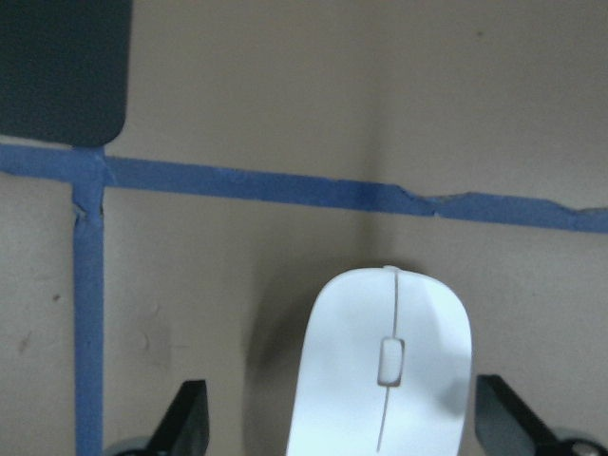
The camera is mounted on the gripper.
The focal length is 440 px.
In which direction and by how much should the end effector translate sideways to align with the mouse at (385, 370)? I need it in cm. right 1.3
